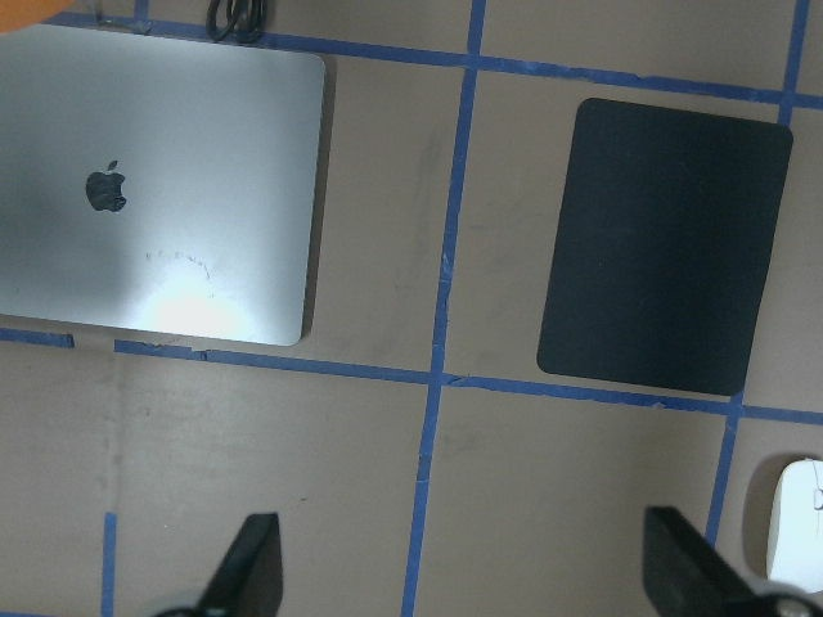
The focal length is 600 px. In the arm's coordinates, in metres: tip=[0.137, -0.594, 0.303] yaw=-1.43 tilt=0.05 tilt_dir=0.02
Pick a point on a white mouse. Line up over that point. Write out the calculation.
White mouse: pixel (795, 532)
Where the gripper would land: (428, 359)
Error right in the picture: about 0.292 m
Error up in the picture: about -0.148 m
Picture right, in the arm's axes = (cos(yaw), sin(yaw)) = (cos(-1.43), sin(-1.43)) = (0.140, -0.990)
Picture up, in the arm's axes = (-sin(yaw), cos(yaw)) = (0.990, 0.140)
Move = error right * picture right + error up * picture up = 0.292 * (0.140, -0.990) + (-0.148) * (0.990, 0.140) = (-0.106, -0.310) m
Goal = tip + move = (0.137, -0.594) + (-0.106, -0.310) = (0.031, -0.904) m
Length of the move = sqrt((-0.106)^2 + (-0.310)^2) = 0.328 m
Lined up before the move (within 0.02 m)? 0.328 >= 0.02, so no
